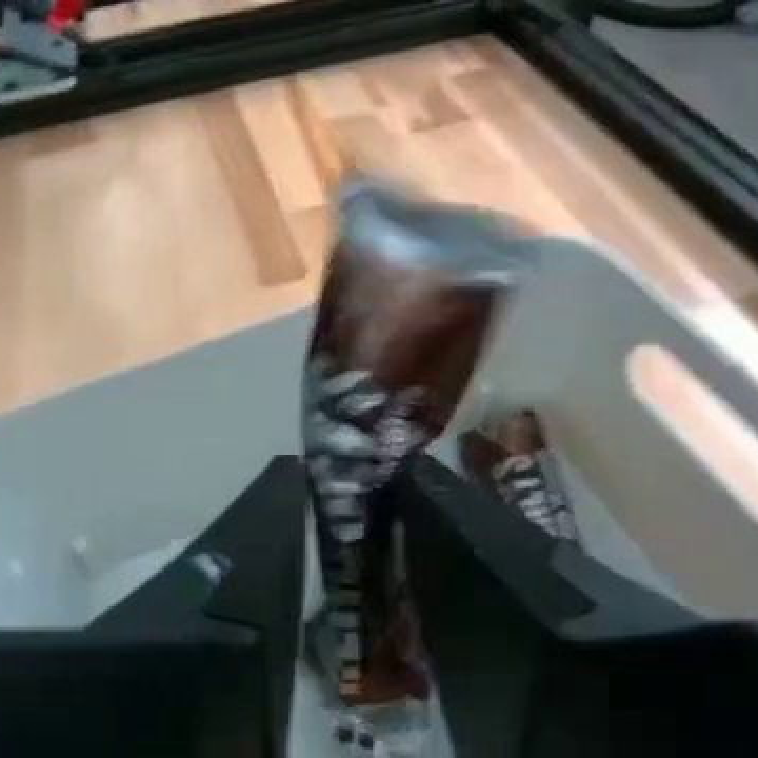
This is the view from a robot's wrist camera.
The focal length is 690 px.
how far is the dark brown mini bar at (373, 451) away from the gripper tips Right now, the dark brown mini bar at (373, 451) is 0.7 in from the gripper tips.
